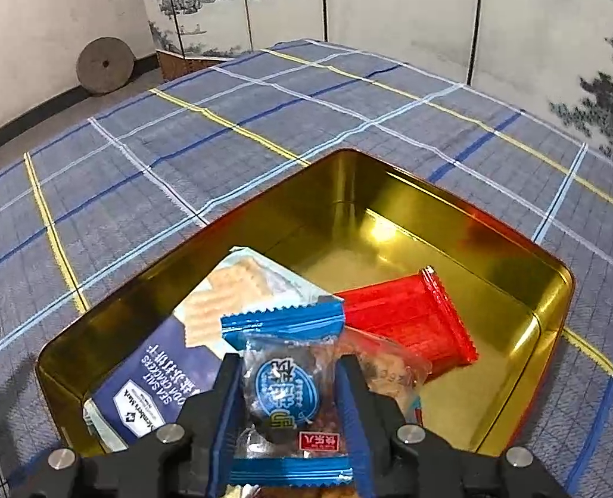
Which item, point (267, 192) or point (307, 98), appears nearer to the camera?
point (267, 192)

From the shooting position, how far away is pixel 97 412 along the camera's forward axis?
13.4 cm

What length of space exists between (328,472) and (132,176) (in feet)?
1.07

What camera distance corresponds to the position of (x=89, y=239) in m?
0.27

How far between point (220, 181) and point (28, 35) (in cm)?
283.8

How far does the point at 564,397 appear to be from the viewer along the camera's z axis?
0.16 m

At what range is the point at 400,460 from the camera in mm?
69

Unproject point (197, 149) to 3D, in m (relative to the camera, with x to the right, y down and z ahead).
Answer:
(-0.110, -0.103, 0.353)

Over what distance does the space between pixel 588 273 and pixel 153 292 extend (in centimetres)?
31.0

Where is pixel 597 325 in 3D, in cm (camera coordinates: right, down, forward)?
(20.8, 5.0, 19.4)

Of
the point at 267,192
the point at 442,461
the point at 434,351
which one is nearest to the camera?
the point at 442,461

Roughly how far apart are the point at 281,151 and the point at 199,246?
18.0 centimetres

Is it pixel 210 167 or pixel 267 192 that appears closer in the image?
pixel 267 192

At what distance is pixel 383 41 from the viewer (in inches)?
39.42

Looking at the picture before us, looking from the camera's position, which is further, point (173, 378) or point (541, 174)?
point (541, 174)

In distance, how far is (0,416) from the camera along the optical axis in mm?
154

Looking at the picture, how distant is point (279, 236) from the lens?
0.24 metres

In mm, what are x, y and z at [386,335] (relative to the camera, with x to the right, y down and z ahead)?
(40, 42, 174)

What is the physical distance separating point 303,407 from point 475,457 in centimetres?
5.0

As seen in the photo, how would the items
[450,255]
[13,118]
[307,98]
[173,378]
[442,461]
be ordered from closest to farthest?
1. [442,461]
2. [173,378]
3. [450,255]
4. [307,98]
5. [13,118]

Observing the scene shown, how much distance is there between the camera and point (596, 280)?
0.22 meters

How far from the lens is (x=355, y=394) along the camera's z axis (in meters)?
0.09

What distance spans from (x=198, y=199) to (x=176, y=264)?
0.12 metres
